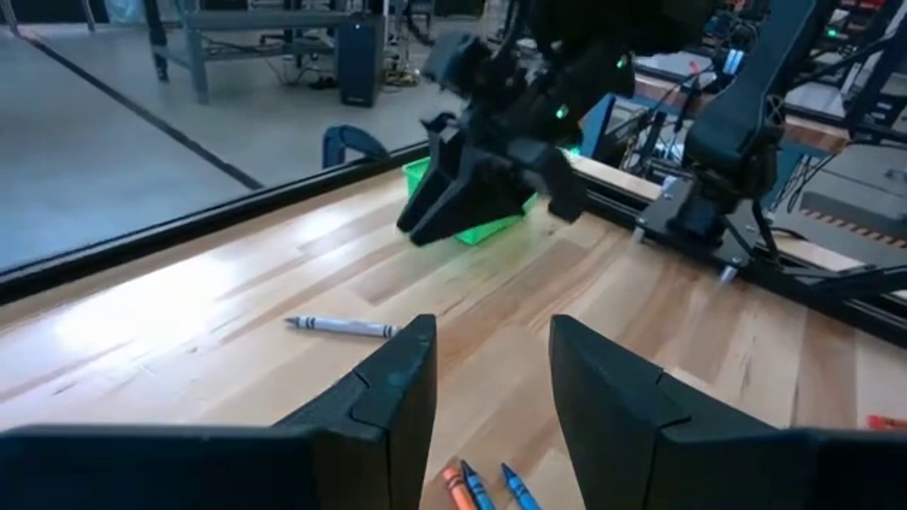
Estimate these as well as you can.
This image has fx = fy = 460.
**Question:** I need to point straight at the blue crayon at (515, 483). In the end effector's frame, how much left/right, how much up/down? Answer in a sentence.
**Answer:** It's 2.4 centimeters right and 16.5 centimeters down.

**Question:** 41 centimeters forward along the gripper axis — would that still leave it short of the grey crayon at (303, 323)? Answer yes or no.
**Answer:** no

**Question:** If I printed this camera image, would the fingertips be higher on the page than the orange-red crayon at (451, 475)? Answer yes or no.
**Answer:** Yes.

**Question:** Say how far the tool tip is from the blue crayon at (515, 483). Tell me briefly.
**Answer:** 20.2 centimeters away.

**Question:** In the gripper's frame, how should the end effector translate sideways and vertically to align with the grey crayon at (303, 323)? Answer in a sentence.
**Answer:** It's 13.1 centimeters left and 11.6 centimeters down in the gripper's frame.

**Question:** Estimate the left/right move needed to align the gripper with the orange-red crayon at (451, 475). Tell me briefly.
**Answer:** 1.4 centimeters left.

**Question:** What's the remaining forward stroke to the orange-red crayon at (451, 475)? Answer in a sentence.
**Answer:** The orange-red crayon at (451, 475) is 11.7 centimeters ahead.

